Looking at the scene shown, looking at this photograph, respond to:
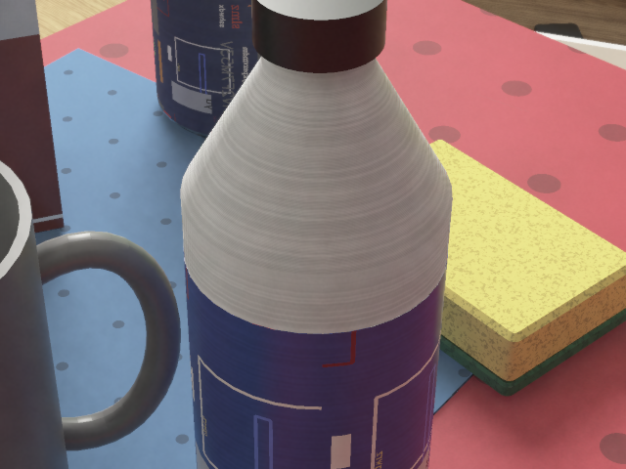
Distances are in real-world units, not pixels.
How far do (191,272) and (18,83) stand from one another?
0.176 m

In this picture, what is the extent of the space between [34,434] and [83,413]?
8.6 cm

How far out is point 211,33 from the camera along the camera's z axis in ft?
1.756

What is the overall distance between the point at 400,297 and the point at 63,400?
0.561 feet

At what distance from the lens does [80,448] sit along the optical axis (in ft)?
1.311

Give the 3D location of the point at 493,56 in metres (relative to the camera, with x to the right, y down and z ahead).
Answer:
(0.083, -0.082, 0.631)

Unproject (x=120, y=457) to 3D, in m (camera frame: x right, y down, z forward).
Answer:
(-0.060, 0.070, 0.430)

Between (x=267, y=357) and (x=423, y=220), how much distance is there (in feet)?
0.162

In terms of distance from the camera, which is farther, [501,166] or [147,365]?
[501,166]

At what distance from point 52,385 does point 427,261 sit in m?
0.114

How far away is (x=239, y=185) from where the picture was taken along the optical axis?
0.310 m

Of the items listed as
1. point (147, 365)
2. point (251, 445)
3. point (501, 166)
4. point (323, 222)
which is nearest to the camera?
point (323, 222)

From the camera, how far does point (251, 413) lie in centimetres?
33.9

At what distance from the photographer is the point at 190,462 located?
429 mm

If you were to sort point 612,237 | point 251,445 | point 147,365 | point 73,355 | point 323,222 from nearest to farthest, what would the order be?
point 323,222
point 251,445
point 147,365
point 73,355
point 612,237

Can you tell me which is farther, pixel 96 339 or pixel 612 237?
pixel 612 237

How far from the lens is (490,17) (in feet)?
2.166

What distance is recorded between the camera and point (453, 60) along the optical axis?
0.628 m

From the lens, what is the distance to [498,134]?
1.902 ft

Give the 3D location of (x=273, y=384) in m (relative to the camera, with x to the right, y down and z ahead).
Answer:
(-0.010, 0.036, 0.329)

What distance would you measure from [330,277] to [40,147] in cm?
22.0

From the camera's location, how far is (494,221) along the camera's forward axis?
48.4 cm
